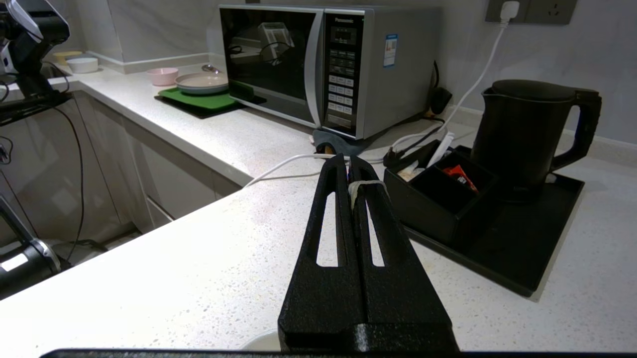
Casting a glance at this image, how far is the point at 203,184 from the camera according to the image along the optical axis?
85.6 cm

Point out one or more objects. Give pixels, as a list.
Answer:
- white tea bag string [354, 191]

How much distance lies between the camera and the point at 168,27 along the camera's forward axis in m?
1.40

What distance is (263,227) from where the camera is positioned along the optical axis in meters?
0.50

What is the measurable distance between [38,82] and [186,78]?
0.49 meters

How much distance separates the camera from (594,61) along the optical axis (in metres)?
0.67

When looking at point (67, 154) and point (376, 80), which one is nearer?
point (376, 80)

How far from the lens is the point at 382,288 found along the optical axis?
0.252 feet

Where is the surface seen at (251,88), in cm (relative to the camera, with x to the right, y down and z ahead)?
(-19.0, -26.6, 89.2)

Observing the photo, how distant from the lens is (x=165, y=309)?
1.216 ft

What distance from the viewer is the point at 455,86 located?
0.86 meters

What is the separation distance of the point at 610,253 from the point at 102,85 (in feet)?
4.99

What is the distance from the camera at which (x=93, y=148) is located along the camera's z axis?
140.9cm

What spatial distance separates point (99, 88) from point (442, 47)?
117.3cm

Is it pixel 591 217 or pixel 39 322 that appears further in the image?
pixel 591 217

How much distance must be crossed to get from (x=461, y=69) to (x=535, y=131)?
0.40 metres

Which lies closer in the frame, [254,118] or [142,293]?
[142,293]

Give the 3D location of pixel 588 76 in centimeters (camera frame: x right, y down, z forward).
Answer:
(56.7, -23.1, 68.3)
